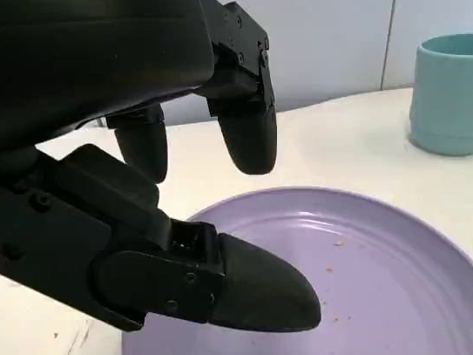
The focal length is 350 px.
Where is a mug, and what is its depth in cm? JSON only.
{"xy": [454, 92], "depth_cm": 28.5}
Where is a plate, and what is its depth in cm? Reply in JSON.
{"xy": [388, 289], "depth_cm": 20.7}
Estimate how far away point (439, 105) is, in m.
0.299
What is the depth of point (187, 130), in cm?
44.1
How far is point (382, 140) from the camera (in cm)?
36.0
